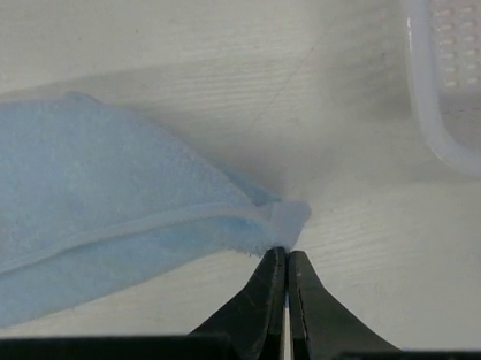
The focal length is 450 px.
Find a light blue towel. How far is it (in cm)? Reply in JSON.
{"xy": [53, 205], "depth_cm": 28.6}
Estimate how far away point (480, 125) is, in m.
0.271
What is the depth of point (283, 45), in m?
0.296
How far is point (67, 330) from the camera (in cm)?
31.3
